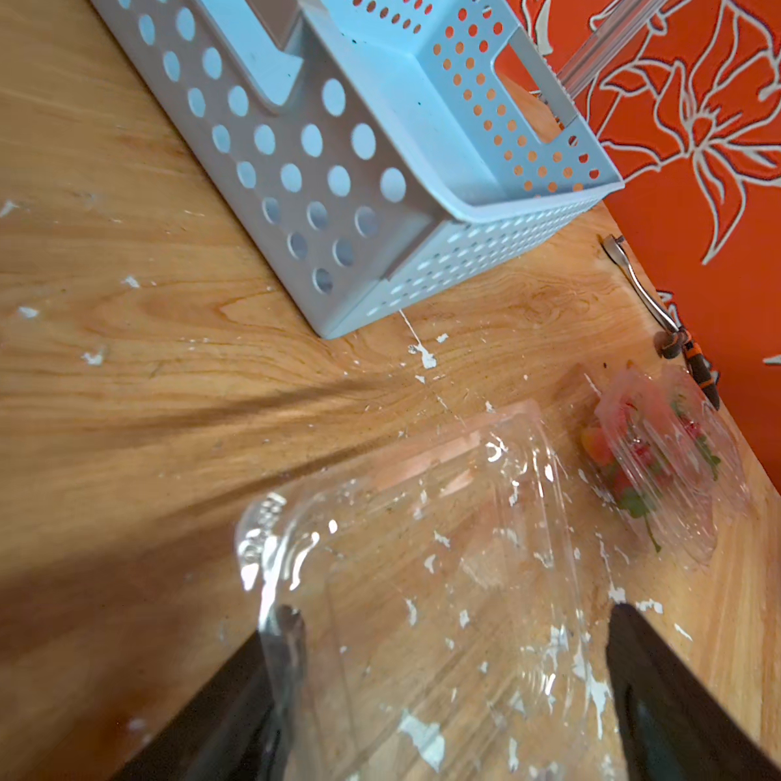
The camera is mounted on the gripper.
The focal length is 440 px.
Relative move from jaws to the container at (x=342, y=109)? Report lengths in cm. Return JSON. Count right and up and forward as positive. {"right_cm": -3.4, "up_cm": 9.6, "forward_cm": 9.1}
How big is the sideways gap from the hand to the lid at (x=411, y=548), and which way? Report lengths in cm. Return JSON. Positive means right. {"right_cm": -1.6}
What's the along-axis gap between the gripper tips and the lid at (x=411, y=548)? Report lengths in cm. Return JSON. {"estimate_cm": 5.5}
